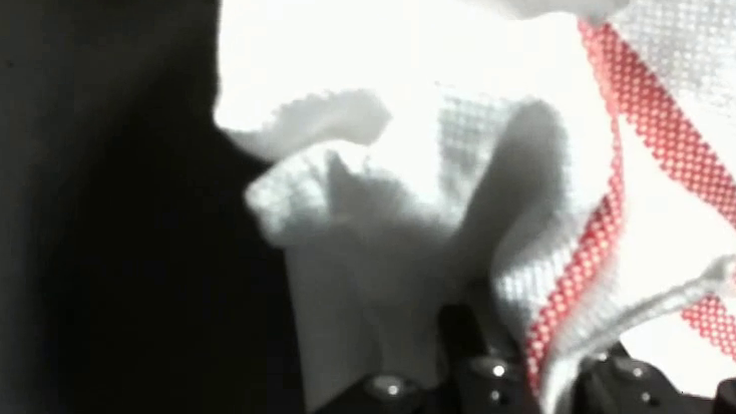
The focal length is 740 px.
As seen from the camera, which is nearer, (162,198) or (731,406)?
(731,406)

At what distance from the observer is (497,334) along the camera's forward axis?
5.55 inches

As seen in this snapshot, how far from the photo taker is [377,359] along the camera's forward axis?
176 mm

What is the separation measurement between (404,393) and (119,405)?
0.11 meters

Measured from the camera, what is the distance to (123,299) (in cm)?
19.0

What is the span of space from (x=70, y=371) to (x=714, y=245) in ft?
0.53

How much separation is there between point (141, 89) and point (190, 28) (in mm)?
18

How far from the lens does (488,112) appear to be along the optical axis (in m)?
0.14

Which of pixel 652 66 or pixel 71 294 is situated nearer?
pixel 652 66

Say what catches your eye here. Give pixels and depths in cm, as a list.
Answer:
- towel [690,141]: 15.9 cm

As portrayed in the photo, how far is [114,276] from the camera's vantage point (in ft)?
0.62

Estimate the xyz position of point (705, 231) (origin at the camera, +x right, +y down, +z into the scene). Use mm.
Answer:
(70, 5, 151)

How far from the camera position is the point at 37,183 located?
179mm

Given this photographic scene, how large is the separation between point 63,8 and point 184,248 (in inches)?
2.40

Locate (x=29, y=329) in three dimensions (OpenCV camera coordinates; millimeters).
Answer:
(-87, 32, 190)

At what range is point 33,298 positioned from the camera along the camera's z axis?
0.617 feet

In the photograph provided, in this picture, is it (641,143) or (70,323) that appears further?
(70,323)

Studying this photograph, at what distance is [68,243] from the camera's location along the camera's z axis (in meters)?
0.18
